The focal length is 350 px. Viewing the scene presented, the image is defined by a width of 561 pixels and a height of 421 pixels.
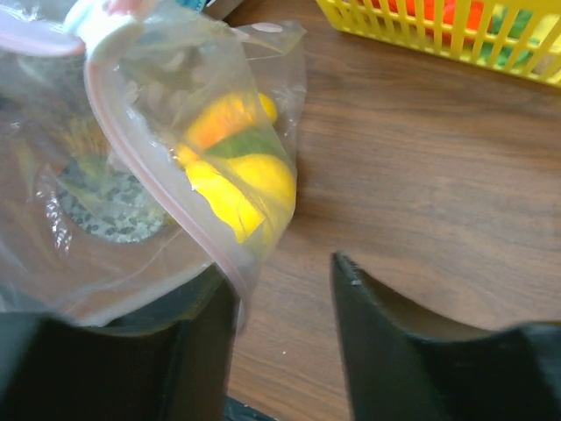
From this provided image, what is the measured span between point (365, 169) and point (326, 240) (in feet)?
0.27

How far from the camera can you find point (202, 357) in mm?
86

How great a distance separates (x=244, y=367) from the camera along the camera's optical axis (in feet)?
1.24

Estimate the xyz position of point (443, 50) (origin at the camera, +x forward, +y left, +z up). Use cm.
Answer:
(30.9, -14.2, 15.0)

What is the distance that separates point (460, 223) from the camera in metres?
0.32

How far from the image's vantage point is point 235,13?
0.41m

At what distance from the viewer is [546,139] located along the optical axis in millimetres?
299

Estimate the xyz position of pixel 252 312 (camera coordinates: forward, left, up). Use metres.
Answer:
(0.380, 0.038, -0.106)

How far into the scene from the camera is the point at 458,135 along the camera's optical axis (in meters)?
0.32

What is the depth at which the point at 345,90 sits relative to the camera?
1.187 ft

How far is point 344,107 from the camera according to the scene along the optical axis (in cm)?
36.1

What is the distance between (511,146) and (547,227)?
0.08 m

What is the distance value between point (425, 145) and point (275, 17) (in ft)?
0.75

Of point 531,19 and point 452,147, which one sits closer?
point 531,19

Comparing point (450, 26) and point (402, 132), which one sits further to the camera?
point (402, 132)

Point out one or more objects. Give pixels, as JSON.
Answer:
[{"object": "bag", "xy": [176, 175]}]

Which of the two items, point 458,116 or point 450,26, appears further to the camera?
point 458,116

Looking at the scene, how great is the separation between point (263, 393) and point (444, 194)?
0.28 meters
